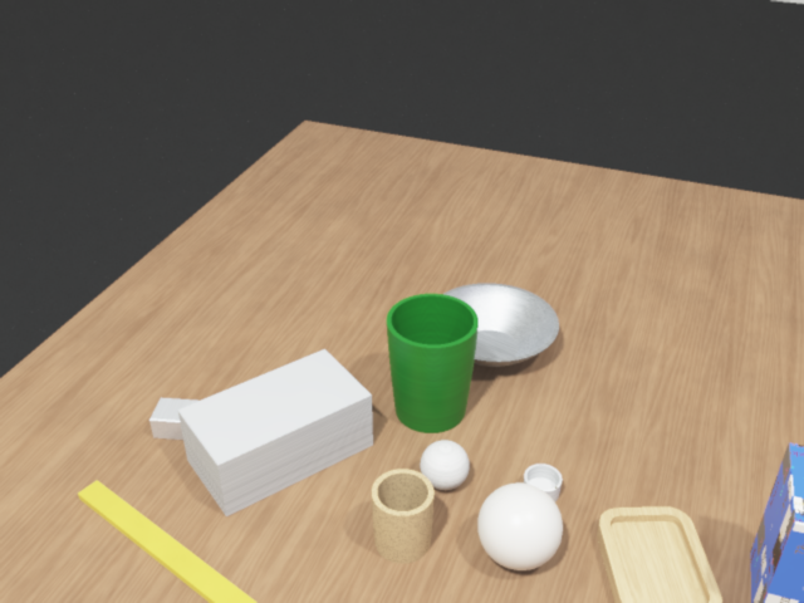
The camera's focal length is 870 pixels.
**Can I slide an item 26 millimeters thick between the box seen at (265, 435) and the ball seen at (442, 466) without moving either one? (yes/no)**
yes

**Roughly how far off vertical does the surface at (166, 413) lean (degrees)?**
88°

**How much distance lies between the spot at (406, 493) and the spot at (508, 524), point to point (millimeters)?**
95 millimeters

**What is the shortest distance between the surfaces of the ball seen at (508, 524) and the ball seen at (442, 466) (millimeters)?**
42 millimeters

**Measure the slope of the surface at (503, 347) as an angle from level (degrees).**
0°

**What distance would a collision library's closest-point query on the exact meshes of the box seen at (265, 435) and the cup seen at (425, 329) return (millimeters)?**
34 millimeters

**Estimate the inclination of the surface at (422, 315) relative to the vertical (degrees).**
3°

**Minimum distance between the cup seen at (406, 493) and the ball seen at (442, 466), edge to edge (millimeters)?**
29 millimeters

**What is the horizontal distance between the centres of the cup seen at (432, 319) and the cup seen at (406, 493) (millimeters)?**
163 millimeters

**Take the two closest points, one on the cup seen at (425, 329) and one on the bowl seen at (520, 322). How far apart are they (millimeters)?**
9 millimeters

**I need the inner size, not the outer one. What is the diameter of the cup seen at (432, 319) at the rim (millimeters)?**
75 millimeters

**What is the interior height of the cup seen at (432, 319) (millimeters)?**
104 millimeters

